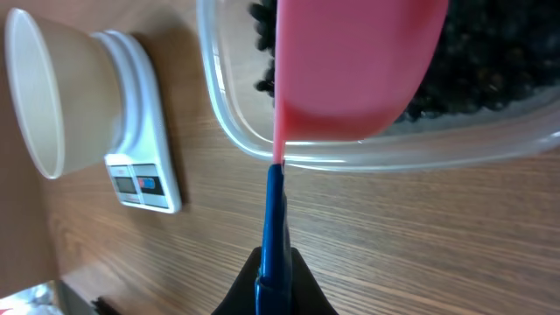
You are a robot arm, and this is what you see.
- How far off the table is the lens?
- The camera is at 0.175 meters.
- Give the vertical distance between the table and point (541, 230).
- It's 0.000 meters up.
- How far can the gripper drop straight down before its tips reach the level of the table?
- The drop is 0.110 meters.
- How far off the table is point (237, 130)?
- It's 0.073 meters up.
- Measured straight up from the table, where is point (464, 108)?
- It's 0.041 meters up.
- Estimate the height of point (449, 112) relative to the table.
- Its height is 0.039 meters.
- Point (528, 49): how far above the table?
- It's 0.043 meters up.
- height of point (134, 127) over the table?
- It's 0.033 meters up.
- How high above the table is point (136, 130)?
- It's 0.030 meters up.
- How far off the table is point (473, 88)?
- It's 0.042 meters up.
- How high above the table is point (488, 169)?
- It's 0.000 meters up.
